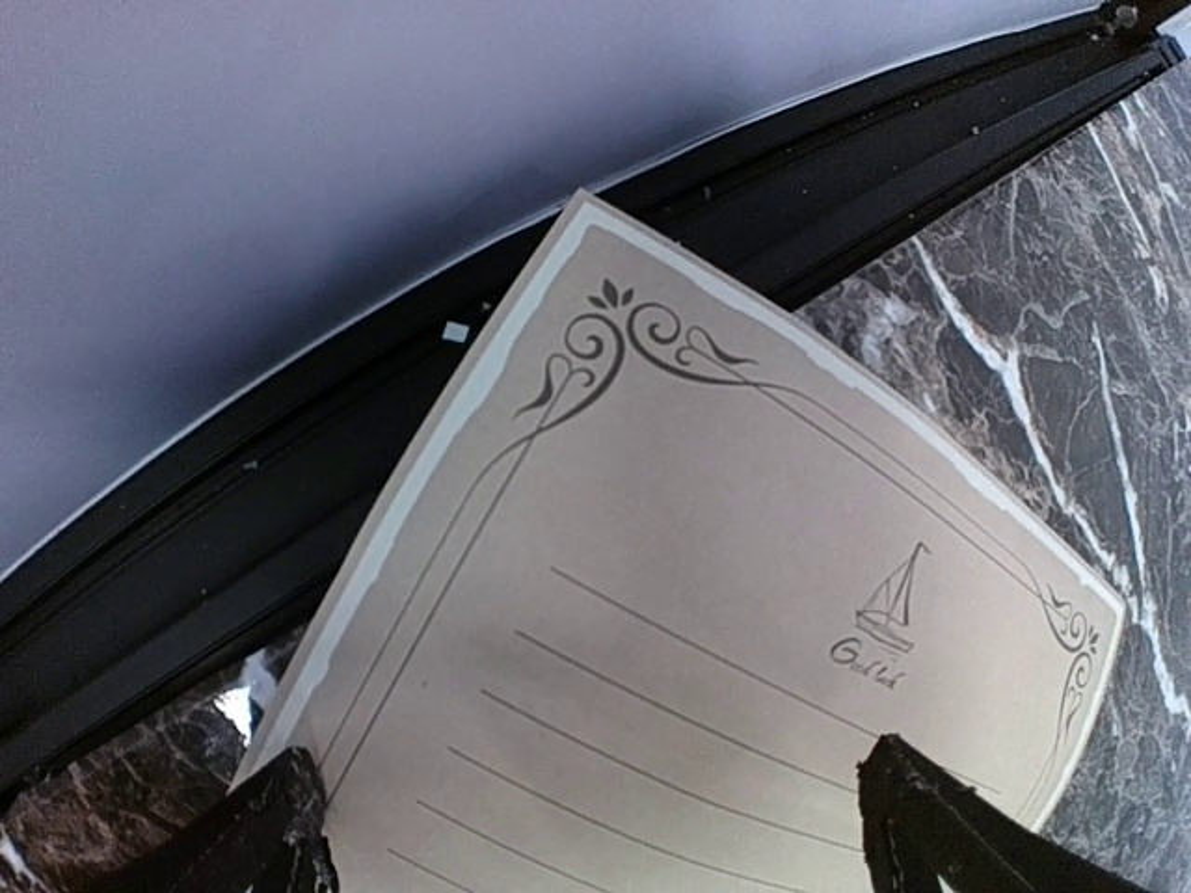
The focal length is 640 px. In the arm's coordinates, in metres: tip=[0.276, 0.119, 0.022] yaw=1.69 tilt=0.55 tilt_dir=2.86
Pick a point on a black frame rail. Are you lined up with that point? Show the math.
Black frame rail: at (224, 559)
Spot straight below the gripper: (587, 775)
Gap right in the image ≈ -0.060 m
Gap up in the image ≈ 0.036 m
Image right, in the arm's axes = (cos(yaw), sin(yaw)) = (cos(1.69), sin(1.69)) = (-0.119, 0.993)
Image up, in the arm's axes = (-sin(yaw), cos(yaw)) = (-0.993, -0.119)
Move = gap right × image right + gap up × image up = -0.060 × (-0.119, 0.993) + 0.036 × (-0.993, -0.119) = (-0.029, -0.064) m
Goal = tip + move = (0.276, 0.119) + (-0.029, -0.064) = (0.247, 0.055) m
Distance to move = √((-0.029)² + (-0.064)²) = 0.070 m
Lined up (within 0.02 m)? 0.070 ≥ 0.02, so no
